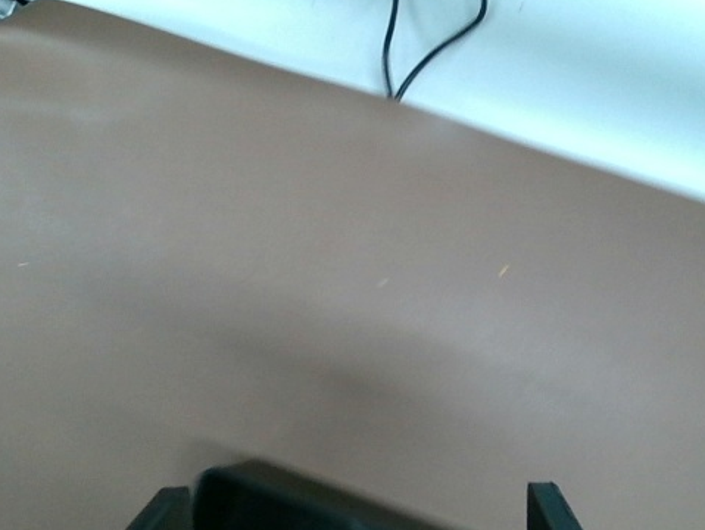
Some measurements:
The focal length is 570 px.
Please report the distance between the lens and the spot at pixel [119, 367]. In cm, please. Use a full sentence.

The z-distance from the camera to the spot at pixel [119, 367] is 56 cm.

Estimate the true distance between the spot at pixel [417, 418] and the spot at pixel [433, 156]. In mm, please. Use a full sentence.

The 3D distance between the spot at pixel [417, 418] and the spot at pixel [433, 156] comes to 248 mm.

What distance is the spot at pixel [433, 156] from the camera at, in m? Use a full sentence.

From the viewpoint of this photo, the spot at pixel [433, 156] is 0.55 m away.

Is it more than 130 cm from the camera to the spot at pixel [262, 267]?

no

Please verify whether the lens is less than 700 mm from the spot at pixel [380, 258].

yes

